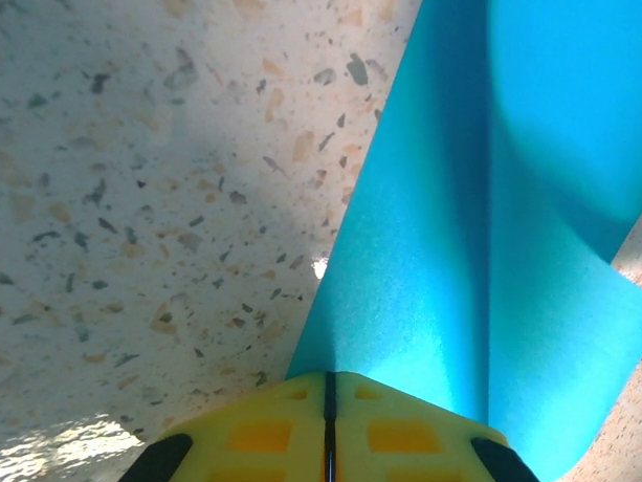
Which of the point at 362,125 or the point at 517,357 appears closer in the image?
the point at 362,125

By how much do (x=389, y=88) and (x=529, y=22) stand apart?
33 mm

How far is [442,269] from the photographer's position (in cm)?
9.3

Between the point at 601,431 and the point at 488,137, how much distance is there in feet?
0.65

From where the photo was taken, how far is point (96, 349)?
65 mm

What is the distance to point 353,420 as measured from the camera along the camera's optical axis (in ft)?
0.22

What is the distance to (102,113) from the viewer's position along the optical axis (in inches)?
2.05

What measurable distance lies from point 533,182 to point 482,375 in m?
0.06

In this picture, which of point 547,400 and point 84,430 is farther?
point 547,400

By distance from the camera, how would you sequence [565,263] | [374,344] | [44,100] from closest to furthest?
[44,100], [374,344], [565,263]

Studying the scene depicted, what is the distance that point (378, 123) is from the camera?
0.07 meters

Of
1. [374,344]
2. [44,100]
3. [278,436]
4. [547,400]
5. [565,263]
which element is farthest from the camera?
[547,400]

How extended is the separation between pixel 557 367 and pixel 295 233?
4.91 inches

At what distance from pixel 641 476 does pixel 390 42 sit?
372 millimetres

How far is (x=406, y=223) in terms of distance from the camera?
8.3 cm

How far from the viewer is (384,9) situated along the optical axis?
63mm

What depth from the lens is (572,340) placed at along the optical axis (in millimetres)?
141

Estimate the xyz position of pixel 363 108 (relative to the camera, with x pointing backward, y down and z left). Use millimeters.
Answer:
(-68, -22, -7)

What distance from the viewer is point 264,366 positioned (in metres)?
0.08

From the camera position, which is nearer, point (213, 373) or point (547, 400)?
point (213, 373)

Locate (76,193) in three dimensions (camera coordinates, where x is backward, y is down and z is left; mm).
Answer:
(-54, -6, 33)

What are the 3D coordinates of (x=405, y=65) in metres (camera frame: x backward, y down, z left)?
(-0.069, -0.030, -0.014)
